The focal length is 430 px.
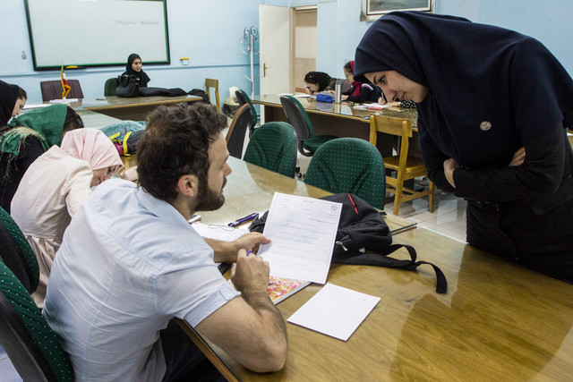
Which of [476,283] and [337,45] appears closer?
[476,283]

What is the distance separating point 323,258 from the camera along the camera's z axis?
1.24 metres

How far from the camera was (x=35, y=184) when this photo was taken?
1.68 meters

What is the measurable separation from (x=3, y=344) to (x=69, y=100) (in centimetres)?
454

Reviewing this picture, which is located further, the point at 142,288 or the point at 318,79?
the point at 318,79

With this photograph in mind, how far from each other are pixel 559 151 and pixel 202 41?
24.9 ft

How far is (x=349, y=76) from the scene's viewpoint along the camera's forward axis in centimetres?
487

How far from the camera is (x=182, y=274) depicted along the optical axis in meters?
0.84

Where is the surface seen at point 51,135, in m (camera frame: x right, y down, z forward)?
(-1.15, -0.27, 2.09)

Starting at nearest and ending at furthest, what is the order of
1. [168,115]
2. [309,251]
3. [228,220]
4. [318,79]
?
[168,115] → [309,251] → [228,220] → [318,79]

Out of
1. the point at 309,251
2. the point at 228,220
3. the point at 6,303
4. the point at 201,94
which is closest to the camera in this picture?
the point at 6,303

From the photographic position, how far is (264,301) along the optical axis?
947mm

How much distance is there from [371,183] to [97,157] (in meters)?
1.30

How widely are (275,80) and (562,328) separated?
7598 mm

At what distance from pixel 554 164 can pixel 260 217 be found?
91 centimetres

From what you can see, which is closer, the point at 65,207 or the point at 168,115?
the point at 168,115

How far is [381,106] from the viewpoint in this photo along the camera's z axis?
4449 mm

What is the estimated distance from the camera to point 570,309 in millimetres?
1013

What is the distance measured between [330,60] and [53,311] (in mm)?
6511

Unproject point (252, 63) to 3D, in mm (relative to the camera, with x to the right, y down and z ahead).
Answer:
(-667, -2477, 8250)

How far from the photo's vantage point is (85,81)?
6605mm

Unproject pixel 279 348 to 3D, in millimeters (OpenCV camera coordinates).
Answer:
(-13, 308, 834)

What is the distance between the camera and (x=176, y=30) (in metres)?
7.43
